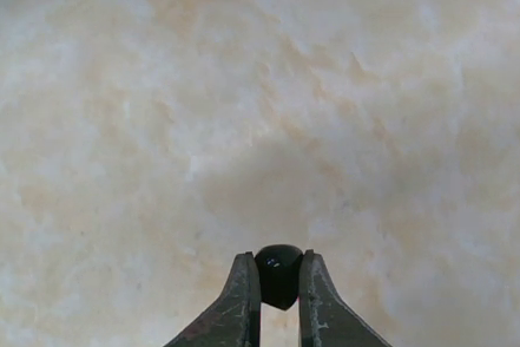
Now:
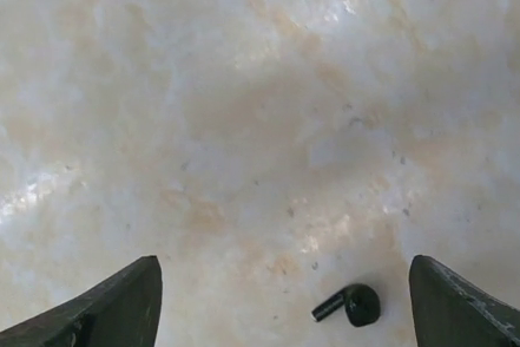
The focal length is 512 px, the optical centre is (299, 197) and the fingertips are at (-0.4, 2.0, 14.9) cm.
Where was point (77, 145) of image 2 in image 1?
[94, 214]
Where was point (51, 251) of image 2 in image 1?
[54, 310]
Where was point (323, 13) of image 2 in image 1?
[322, 123]
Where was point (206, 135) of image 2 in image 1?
[220, 210]
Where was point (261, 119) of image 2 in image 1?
[269, 200]
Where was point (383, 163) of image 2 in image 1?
[369, 237]
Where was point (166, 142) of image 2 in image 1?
[182, 214]
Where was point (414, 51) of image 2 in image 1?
[392, 156]
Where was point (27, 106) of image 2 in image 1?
[46, 178]
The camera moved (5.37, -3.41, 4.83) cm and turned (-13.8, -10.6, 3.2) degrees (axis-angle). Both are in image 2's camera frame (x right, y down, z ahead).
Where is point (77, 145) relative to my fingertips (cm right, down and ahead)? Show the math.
In image 1: (94, 214)
Lens distortion: small
With the camera's turn undone = (94, 214) rotated by (13.8, 10.6, -3.2) degrees = (193, 100)
Disparity in x = 193 − 77 = 116 px
Pixels from centre = 193 − 299 = -106 px
Depth = (focal length × move right − pixels from centre × move ahead) / disparity = (512 × 5.37 − (-106) × 4.83) / 116 = (2749.44 − (-511.98)) / 116 = 3261.42 / 116 = 28.1 cm
Right of the camera = (x − centre x) × depth / focal length = (77 − 299) × 28.1 / 512 = -12.2 cm
Down from the camera = (y − centre y) × depth / focal length = (145 − 197) × 28.1 / 512 = -2.9 cm
From the fingertips = (right, down, depth) − fingertips = (-12.2, -2.9, 28.1) − (-0.4, 2.0, 14.9) = (-11.8, -4.9, 13.2) cm
Is that point where the fingertips would close? no
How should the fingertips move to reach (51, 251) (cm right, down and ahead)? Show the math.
In image 1: (54, 310)
Lens distortion: small
With the camera's turn undone = (54, 310) rotated by (13.8, 10.6, -3.2) degrees = (169, 191)
Disparity in x = 169 − 51 = 118 px
Pixels from centre = 169 − 299 = -130 px
Depth = (focal length × move right − pixels from centre × move ahead) / disparity = (512 × 5.37 − (-130) × 4.83) / 118 = (2749.44 − (-627.9)) / 118 = 3377.34 / 118 = 28.6 cm
Right of the camera ≈ -14.0 cm
Down from the camera ≈ 3.1 cm
From the fingertips = (right, down, depth) − fingertips = (-14.0, 3.1, 28.6) − (-0.4, 2.0, 14.9) = (-13.6, 1.1, 13.7) cm
Is that point where the fingertips would close? no
